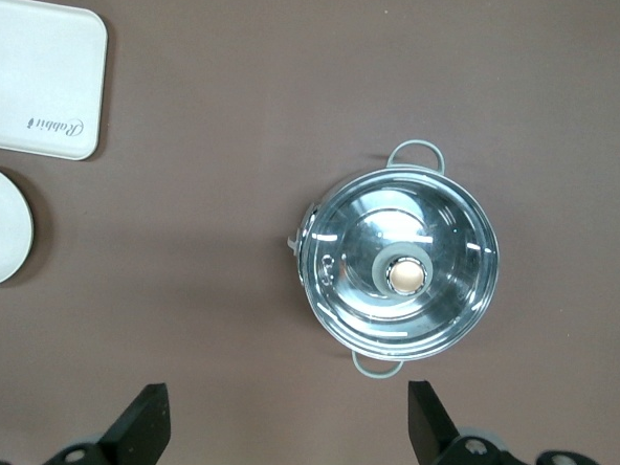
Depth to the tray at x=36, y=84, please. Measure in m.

approx. 0.625 meters

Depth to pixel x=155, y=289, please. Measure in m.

approx. 0.651 meters

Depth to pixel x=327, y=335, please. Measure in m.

approx. 0.644 meters

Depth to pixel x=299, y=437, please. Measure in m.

approx. 0.663 meters

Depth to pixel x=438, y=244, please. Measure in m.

approx. 0.581 meters

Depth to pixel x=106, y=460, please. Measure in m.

approx. 0.108 meters

